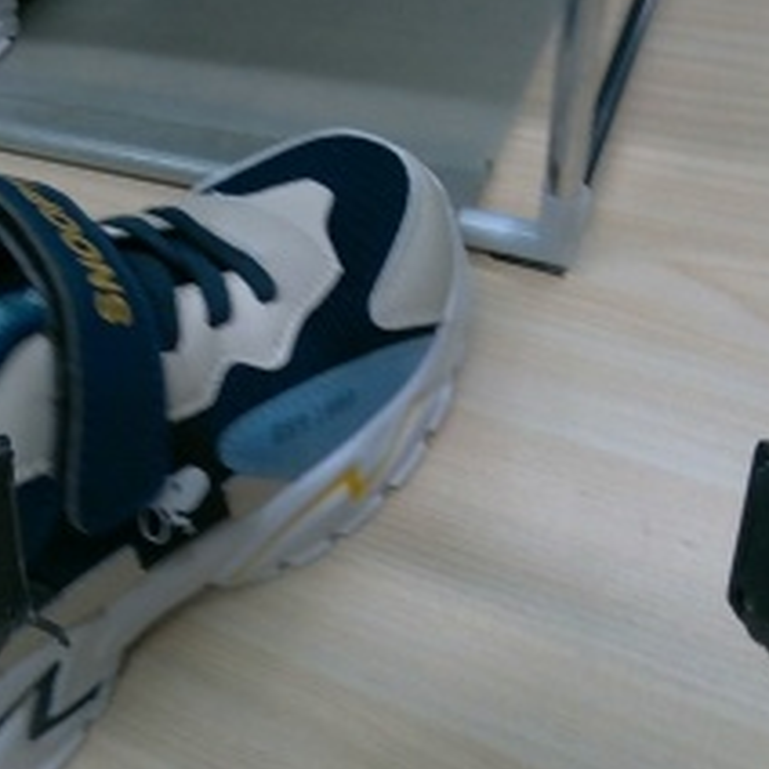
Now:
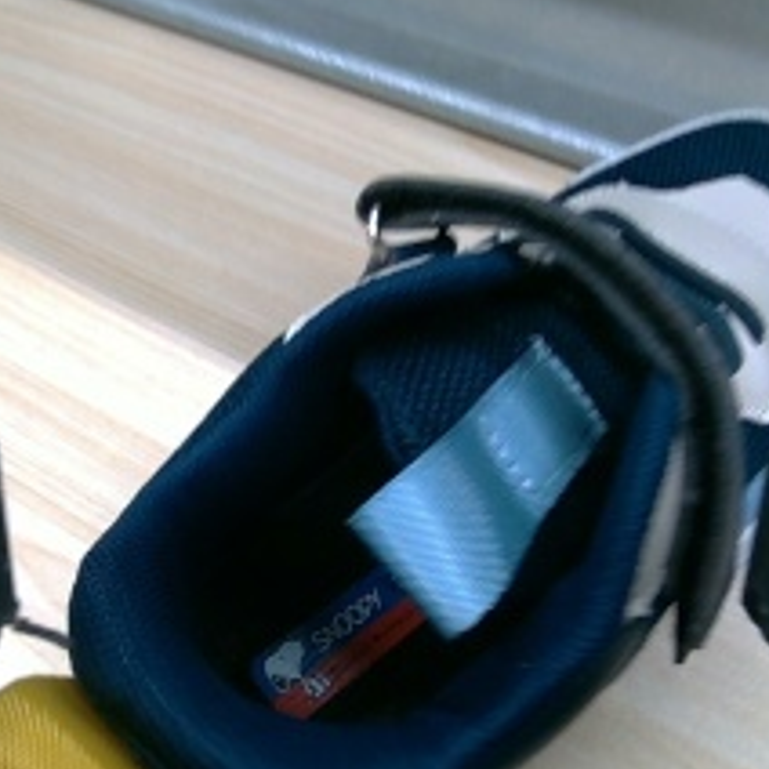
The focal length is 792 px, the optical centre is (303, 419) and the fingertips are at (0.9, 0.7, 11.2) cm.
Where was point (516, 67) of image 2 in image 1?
[235, 132]
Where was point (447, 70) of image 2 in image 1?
[176, 142]
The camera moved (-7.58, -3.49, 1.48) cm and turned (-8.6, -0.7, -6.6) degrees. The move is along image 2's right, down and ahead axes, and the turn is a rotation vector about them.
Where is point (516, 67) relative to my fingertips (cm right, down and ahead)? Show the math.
Same point in image 1: (235, 132)
Lens distortion: small
Corrected for the turn = (235, 132) rotated by (8.6, 0.7, 6.6) degrees = (283, -17)
Shift in x = 283 − 516 = -233 px
Pixels from centre = 283 − 303 = -20 px
Depth = (focal length × move right − pixels from centre × move ahead) / shift = (792 × (-7.58) − (-20) × 1.48) / (-233) = (-6003.36 − (-29.6)) / (-233) = -5973.76 / (-233) = 25.6 cm
Right of the camera ≈ 7.0 cm
Down from the camera ≈ -11.5 cm
From the fingertips = (right, down, depth) − fingertips = (7.0, -11.5, 25.6) − (0.9, 0.7, 11.2) = (6.1, -12.2, 14.4) cm
Is that point where the fingertips would close? no
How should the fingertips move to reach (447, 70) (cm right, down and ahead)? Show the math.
Same point in image 1: (176, 142)
Lens distortion: small
Corrected for the turn = (176, 142) rotated by (8.6, 0.7, 6.6) degrees = (219, -13)
Shift in x = 219 − 447 = -228 px
Pixels from centre = 219 − 303 = -84 px
Depth = (focal length × move right − pixels from centre × move ahead) / shift = (792 × (-7.58) − (-84) × 1.48) / (-228) = (-6003.36 − (-124.32)) / (-228) = -5879.04 / (-228) = 25.8 cm
Right of the camera = (x − centre x) × depth / focal length = (447 − 303) × 25.8 / 792 = 4.7 cm
Down from the camera = (y − centre y) × depth / focal length = (70 − 419) × 25.8 / 792 = -11.4 cm
From the fingertips = (right, down, depth) − fingertips = (4.7, -11.4, 25.8) − (0.9, 0.7, 11.2) = (3.8, -12.1, 14.6) cm
Is that point where the fingertips would close? no
